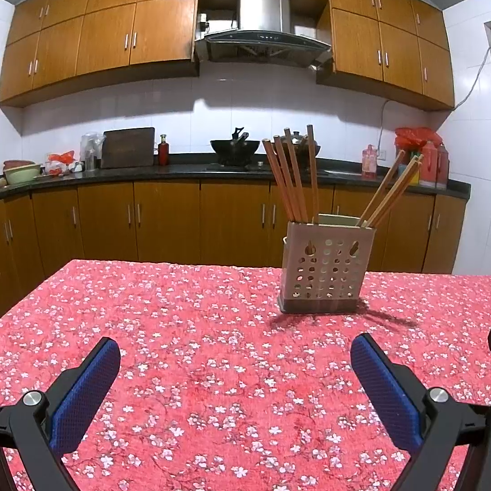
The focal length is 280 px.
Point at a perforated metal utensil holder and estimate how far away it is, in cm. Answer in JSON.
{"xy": [325, 261], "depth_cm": 39.3}
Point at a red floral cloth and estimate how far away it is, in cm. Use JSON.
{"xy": [235, 423], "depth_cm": 23.0}
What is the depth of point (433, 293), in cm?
48.1
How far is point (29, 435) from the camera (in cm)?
4.7
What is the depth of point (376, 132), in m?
1.904
